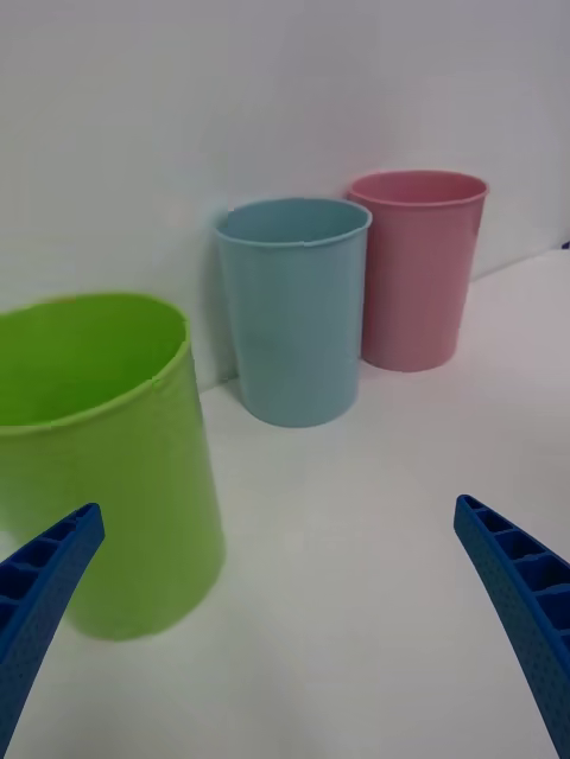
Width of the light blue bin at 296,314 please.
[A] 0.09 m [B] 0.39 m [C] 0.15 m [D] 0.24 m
C
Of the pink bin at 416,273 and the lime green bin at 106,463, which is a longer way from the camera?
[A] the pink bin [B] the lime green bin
A
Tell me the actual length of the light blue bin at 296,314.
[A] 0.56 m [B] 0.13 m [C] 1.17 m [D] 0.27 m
D
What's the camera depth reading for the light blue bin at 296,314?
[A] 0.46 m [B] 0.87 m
A
